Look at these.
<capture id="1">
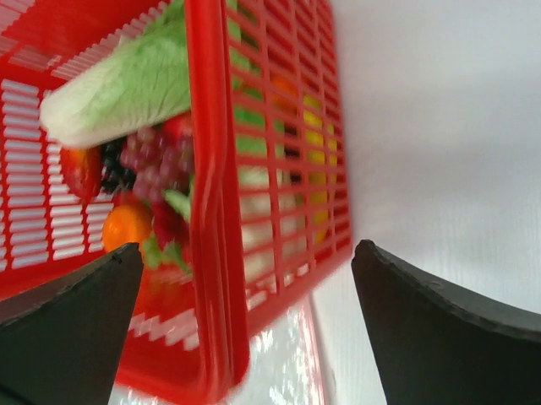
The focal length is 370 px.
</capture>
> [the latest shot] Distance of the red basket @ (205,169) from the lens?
about 155 millimeters
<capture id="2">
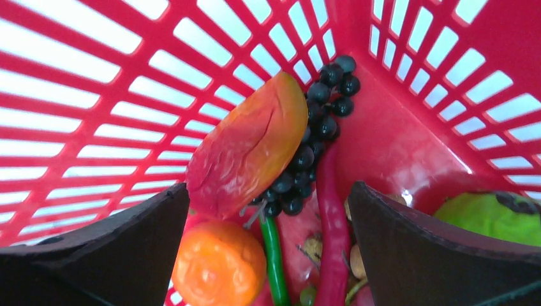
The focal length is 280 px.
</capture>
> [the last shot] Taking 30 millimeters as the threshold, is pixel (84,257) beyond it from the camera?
yep
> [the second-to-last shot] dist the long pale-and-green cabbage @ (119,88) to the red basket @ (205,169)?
about 204 millimeters
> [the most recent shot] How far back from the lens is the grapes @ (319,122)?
about 216 millimeters
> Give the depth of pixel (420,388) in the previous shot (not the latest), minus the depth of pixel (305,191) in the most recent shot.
-133 millimeters
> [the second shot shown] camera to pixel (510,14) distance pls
about 105 millimeters
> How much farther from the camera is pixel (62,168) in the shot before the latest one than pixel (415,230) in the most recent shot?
339 millimeters
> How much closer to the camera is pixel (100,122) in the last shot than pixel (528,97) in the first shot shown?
156 millimeters
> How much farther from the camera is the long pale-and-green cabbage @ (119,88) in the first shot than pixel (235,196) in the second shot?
151 millimeters
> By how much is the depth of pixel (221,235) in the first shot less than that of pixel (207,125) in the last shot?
24 millimeters
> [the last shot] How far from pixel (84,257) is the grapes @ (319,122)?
about 180 millimeters
